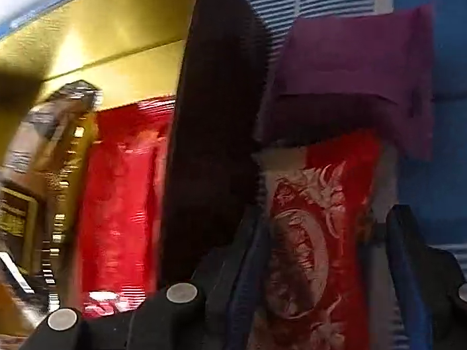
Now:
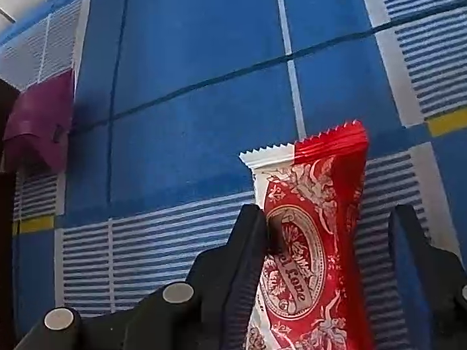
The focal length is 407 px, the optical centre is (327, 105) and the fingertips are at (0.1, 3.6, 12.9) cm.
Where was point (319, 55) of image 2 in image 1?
out of view
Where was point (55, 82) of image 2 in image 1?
[382, 23]
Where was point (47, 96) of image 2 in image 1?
[382, 41]
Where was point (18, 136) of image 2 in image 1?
[344, 94]
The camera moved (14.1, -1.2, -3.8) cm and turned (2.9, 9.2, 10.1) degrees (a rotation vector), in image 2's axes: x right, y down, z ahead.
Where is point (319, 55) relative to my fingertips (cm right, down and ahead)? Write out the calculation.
Match in image 1: out of view, so can't triangulate
Depth by eye: about 16.3 cm
Right of the camera = (x - centre x) * depth / focal length = (319 - 327) * 16.3 / 407 = -0.3 cm
Down from the camera = (y - centre y) * depth / focal length = (55 - 105) * 16.3 / 407 = -2.0 cm
From the fingertips = (right, down, depth) - fingertips = (-0.3, -2.0, 16.3) - (0.1, 3.6, 12.9) = (-0.4, -5.6, 3.4) cm
Would closing now pinch that exact spot? no
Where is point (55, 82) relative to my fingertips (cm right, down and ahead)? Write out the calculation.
Match in image 1: (382, 23)
Lens distortion: too large to triangulate
Depth by eye: about 17.7 cm
Right of the camera: about -14.2 cm
Down from the camera: about -1.2 cm
From the fingertips = (right, down, depth) - fingertips = (-14.2, -1.2, 17.7) - (0.1, 3.6, 12.9) = (-14.3, -4.8, 4.8) cm
Would closing now pinch that exact spot? no
